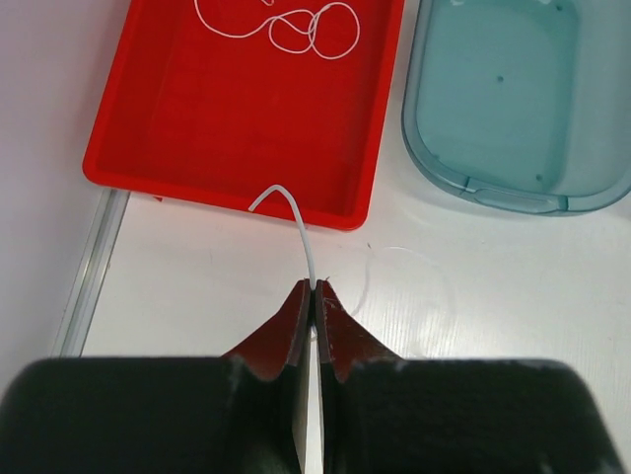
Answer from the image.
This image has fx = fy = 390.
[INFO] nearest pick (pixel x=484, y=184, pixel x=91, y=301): Pixel x=484, y=184.
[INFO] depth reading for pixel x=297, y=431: 5.5 cm.
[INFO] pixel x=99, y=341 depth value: 45.1 cm.
